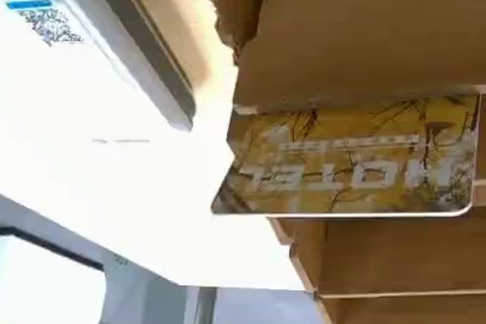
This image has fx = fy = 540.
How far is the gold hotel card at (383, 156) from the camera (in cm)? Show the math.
True size ≈ 5.5 cm
Edge pixels: (234, 164), (475, 152)
Size in the image = √((475 − 234)² + (164 − 152)²) = 241 px
Depth = focal length × true size ÷ size in the image = 540 × 5.5 ÷ 241 = 12.3 cm
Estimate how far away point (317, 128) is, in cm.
13.2
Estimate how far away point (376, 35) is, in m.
0.134
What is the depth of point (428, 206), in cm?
10.5
